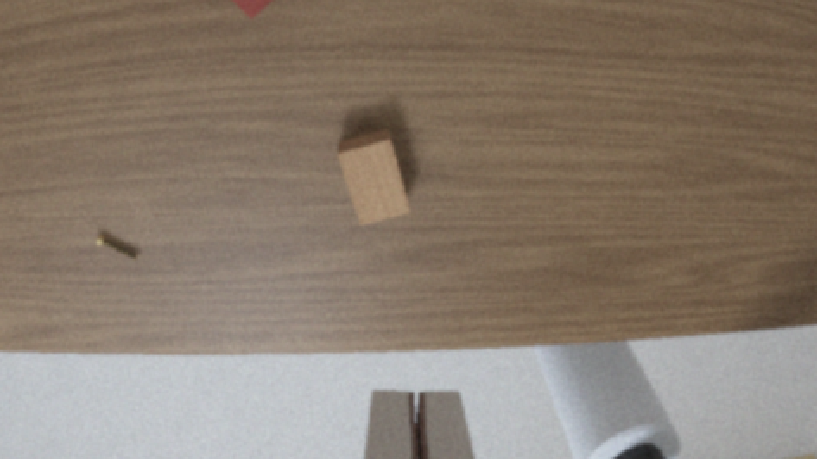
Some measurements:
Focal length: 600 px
[request] Looking at the image, is the bolt at column 116, row 247 situated on the gripper's left or right?
[reply] Left!
[request] Sideways, where's the block at column 373, row 176 compared to the fingertips?
[reply] Looks like 12 mm to the left.
[request] How deep is the block at column 373, row 176 relative to the fingertips, in the gripper's pointing direction?
[reply] Roughly 192 mm ahead of the tips.
